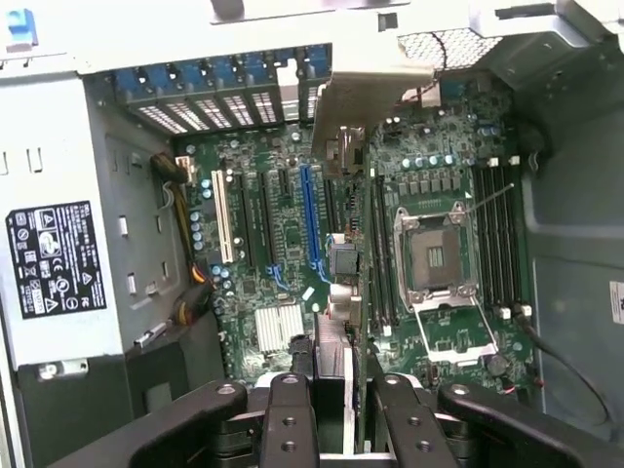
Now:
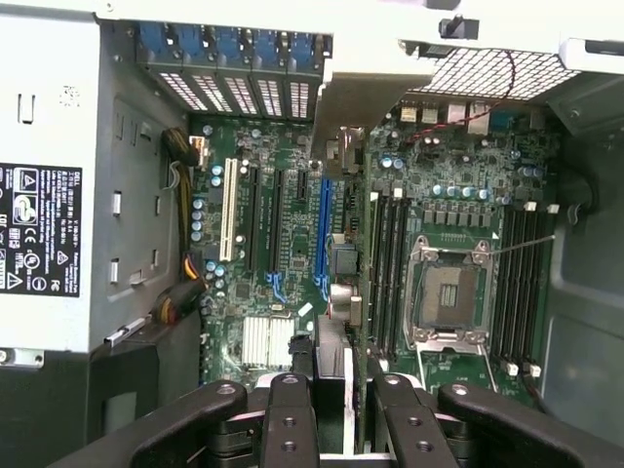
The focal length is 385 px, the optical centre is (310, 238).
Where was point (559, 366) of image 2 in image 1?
[547, 302]
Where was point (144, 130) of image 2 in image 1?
[135, 159]
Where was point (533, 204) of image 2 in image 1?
[495, 159]
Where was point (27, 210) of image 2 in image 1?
[51, 243]
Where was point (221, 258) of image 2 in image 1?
[224, 261]
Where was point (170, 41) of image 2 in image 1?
[142, 80]
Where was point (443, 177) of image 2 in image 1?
[410, 151]
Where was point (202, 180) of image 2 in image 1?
[194, 195]
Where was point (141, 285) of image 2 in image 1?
[157, 294]
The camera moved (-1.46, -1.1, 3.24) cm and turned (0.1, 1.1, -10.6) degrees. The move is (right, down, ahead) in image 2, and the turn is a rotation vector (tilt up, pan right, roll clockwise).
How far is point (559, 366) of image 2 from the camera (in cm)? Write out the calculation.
Same point in image 1: (547, 302)
Lens distortion: small
With the camera's turn undone = (547, 302) rotated by (-0.1, -1.1, 10.6) degrees = (521, 343)
Shift in x = 521 - 559 = -38 px
Pixels from centre = 521 - 310 = 211 px
Depth = (focal length * move right - pixels from centre * move ahead) / shift = (385 * (-1.46) - 211 * 3.24) / (-38) = (-562.1 - 683.64) / (-38) = -1245.74 / (-38) = 32.8 cm
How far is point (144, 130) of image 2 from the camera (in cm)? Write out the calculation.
Same point in image 1: (135, 159)
Lens distortion: small
With the camera's turn undone = (135, 159) rotated by (-0.1, -1.1, 10.6) degrees = (144, 127)
Shift in y = 127 - 130 = -3 px, too small to triangulate
Depth: about 24.4 cm
